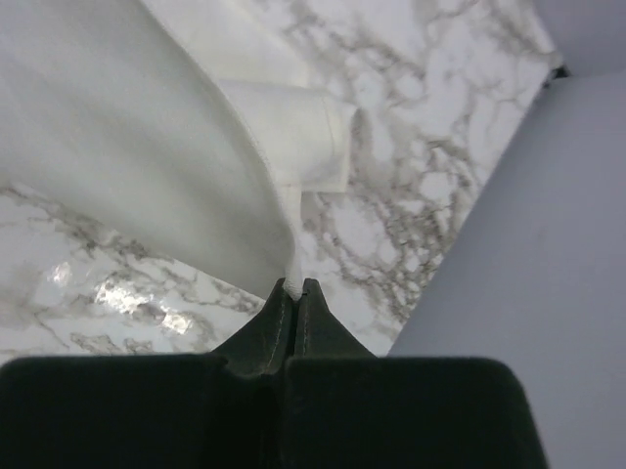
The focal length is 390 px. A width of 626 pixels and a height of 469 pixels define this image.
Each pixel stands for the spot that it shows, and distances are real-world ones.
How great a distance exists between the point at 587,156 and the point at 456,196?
167mm

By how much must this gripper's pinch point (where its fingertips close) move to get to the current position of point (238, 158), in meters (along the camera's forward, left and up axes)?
(0.047, 0.034, 0.059)

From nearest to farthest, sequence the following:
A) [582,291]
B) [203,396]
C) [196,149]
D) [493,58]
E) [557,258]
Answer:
1. [203,396]
2. [196,149]
3. [582,291]
4. [557,258]
5. [493,58]

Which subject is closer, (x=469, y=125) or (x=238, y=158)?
(x=238, y=158)

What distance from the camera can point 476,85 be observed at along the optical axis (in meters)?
0.472

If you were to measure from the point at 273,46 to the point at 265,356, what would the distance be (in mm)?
333

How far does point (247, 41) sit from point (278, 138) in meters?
0.087

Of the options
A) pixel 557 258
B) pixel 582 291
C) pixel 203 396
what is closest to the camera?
pixel 203 396

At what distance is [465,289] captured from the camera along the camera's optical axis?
1.641 feet

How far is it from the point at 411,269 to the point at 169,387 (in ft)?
1.541

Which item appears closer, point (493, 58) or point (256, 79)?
point (256, 79)

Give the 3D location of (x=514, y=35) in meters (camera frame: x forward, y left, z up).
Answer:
(0.485, -0.254, 0.257)

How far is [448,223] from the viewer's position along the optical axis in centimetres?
49.8

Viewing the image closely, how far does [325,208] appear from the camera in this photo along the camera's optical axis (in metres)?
0.405

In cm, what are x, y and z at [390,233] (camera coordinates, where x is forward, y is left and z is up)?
(45.4, -8.8, 0.4)

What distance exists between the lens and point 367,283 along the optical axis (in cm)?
45.4

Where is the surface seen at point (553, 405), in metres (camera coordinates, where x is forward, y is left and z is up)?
(0.367, -0.230, -0.163)

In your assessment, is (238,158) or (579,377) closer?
(238,158)

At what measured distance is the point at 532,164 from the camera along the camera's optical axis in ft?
1.736

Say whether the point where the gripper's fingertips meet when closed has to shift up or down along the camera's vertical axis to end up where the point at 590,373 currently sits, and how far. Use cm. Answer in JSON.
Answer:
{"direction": "down", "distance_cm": 11.0}

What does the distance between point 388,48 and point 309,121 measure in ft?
0.430

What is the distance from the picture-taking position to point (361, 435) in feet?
0.098

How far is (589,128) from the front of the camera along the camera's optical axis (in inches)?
19.53

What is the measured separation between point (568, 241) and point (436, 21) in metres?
0.291

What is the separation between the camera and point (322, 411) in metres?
0.031

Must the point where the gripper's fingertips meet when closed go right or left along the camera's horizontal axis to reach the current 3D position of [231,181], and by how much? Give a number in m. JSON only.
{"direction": "left", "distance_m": 0.037}

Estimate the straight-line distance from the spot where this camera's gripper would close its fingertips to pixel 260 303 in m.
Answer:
0.252
